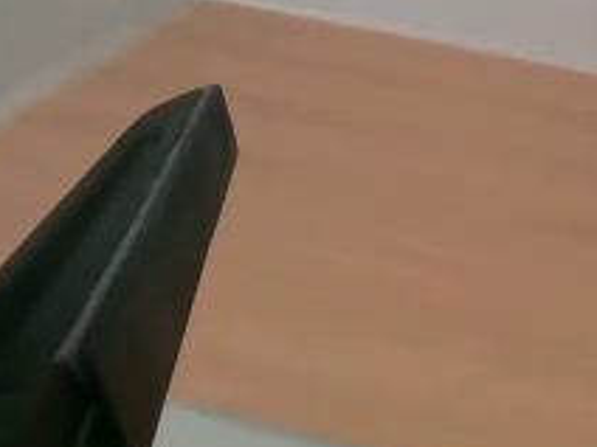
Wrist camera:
Operator: Depth check: is the point at [418, 91] in front of the point at [252, 209] from the camera's point of view?
Robot: no
Operator: Looking at this photo, what's the depth of the point at [23, 189]? Round it. Write numbers in words.
Robot: seventy-six centimetres
Operator: Give me the range from the camera to the point at [592, 68]. Round it. Write numbers in words.
Robot: ninety-nine centimetres
Operator: The point at [415, 150] vs the point at [268, 344], which is nearer the lens?
Robot: the point at [268, 344]
Operator: Along the viewing direction, how far away is the point at [313, 195]? Round it. Write numbers in words.
Robot: seventy-six centimetres
